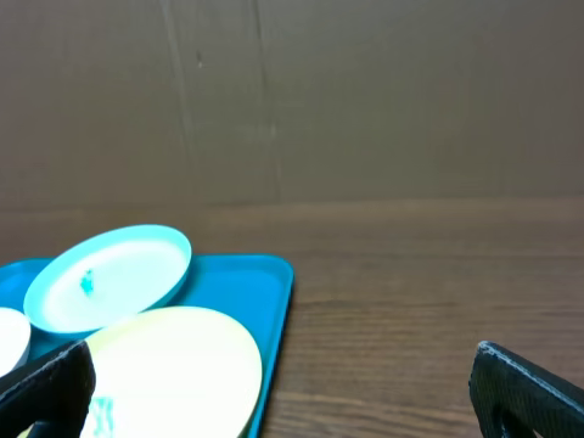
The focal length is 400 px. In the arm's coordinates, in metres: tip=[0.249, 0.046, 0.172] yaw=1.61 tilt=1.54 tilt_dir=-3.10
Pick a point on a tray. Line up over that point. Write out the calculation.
Tray: pixel (264, 292)
Where the gripper would land: below the picture
Offset right in the picture ≈ -0.042 m
Offset up in the picture ≈ 0.276 m
Picture right, in the arm's axes = (cos(yaw), sin(yaw)) = (cos(1.61), sin(1.61)) = (-0.039, 0.999)
Picture up, in the arm's axes = (-sin(yaw), cos(yaw)) = (-0.999, -0.039)
Move = offset right × picture right + offset up × picture up = -0.042 × (-0.039, 0.999) + 0.276 × (-0.999, -0.039) = (-0.274, -0.053) m
New position = tip + move = (0.249, 0.046) + (-0.274, -0.053) = (-0.025, -0.007) m
Distance to move = √((-0.274)² + (-0.053)²) = 0.279 m
Lined up before the move (within 0.02 m)? 0.279 ≥ 0.02, so no
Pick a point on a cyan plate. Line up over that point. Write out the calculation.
Cyan plate: pixel (108, 280)
Where the gripper would land: below the picture
Offset right in the picture ≈ -0.235 m
Offset up in the picture ≈ 0.323 m
Picture right, in the arm's axes = (cos(yaw), sin(yaw)) = (cos(1.61), sin(1.61)) = (-0.039, 0.999)
Picture up, in the arm's axes = (-sin(yaw), cos(yaw)) = (-0.999, -0.039)
Move = offset right × picture right + offset up × picture up = -0.235 × (-0.039, 0.999) + 0.323 × (-0.999, -0.039) = (-0.314, -0.247) m
New position = tip + move = (0.249, 0.046) + (-0.314, -0.247) = (-0.065, -0.201) m
Distance to move = √((-0.314)² + (-0.247)²) = 0.400 m
Lined up before the move (within 0.02 m)? 0.400 ≥ 0.02, so no
